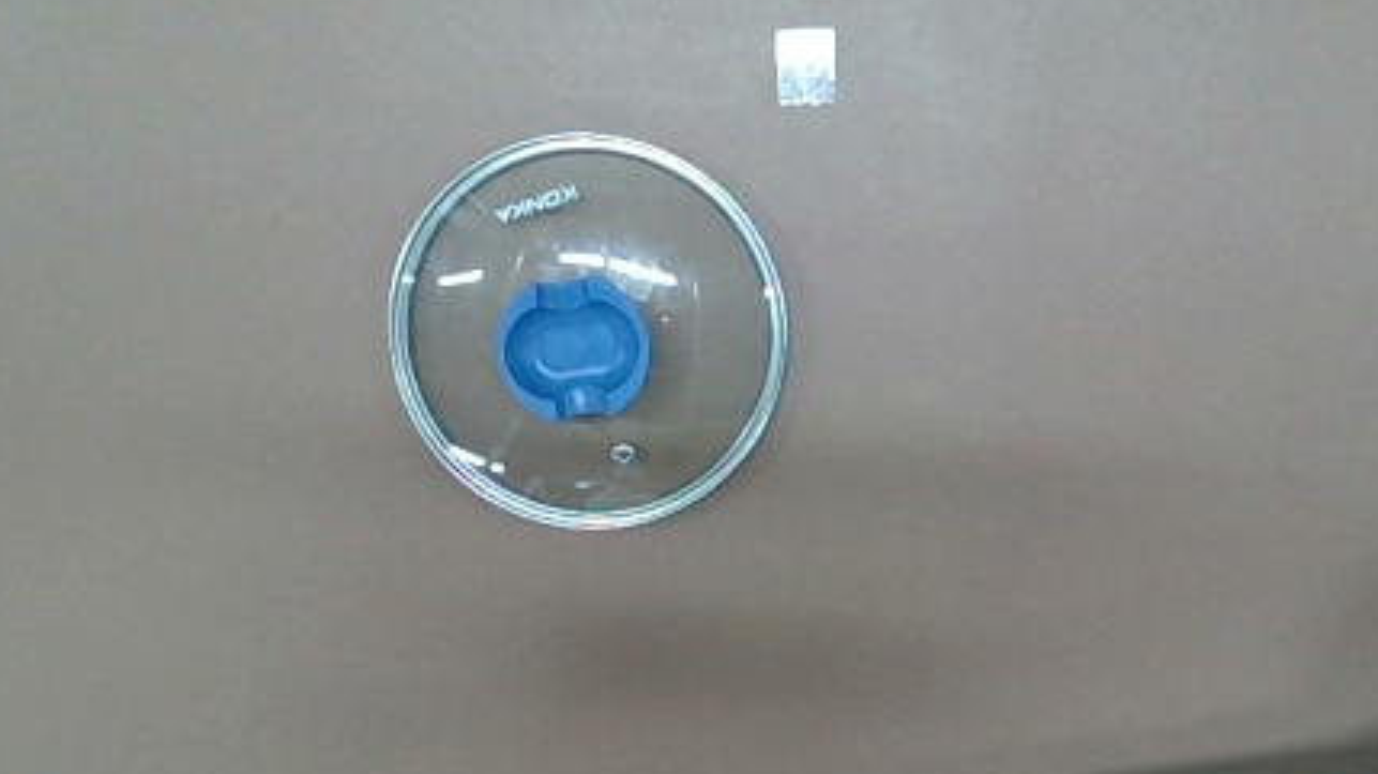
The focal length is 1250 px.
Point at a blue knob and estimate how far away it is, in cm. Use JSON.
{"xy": [570, 342], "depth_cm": 49.3}
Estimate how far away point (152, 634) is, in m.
0.571
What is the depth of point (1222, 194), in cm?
53.4
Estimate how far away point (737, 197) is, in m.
0.533
